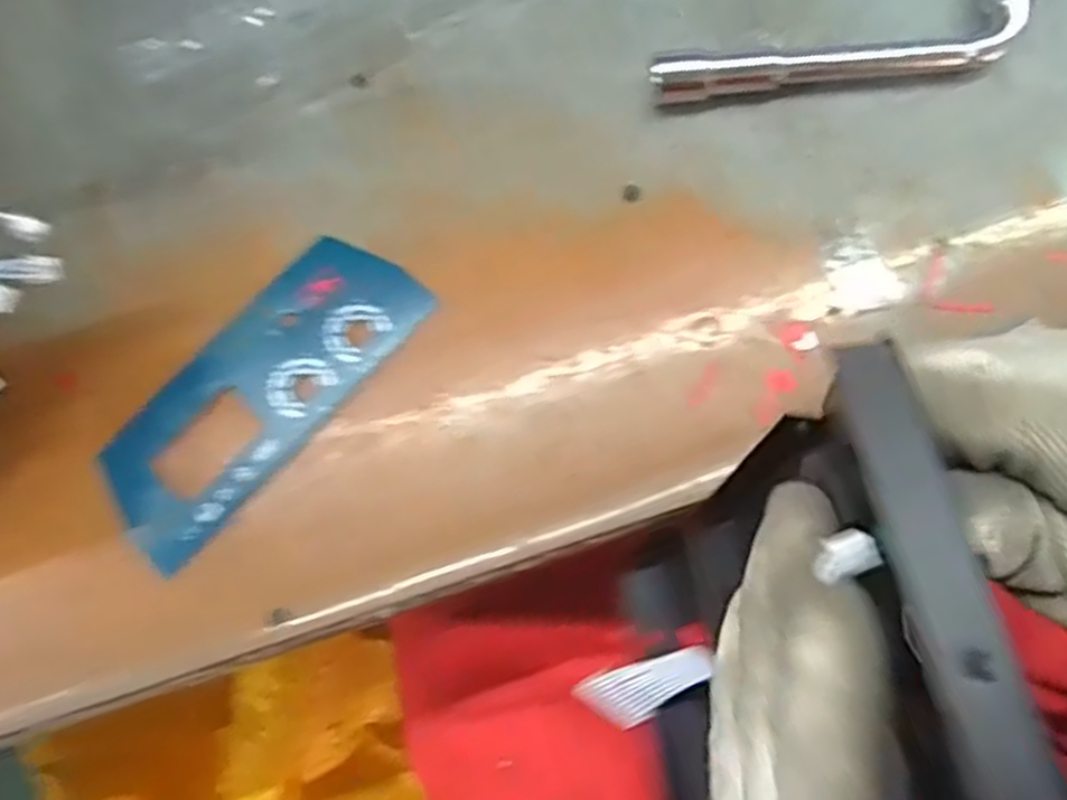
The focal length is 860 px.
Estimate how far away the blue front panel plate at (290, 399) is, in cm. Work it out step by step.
Opposite edges: (401, 267), (130, 539)
Actual size: about 15.1 cm
Size in pixels = sqrt((401 - 130)^2 + (539 - 267)^2) = 384 px
Distance from the camera = focal length * actual size / size in pixels = 860 * 15.1 / 384 = 33.8 cm
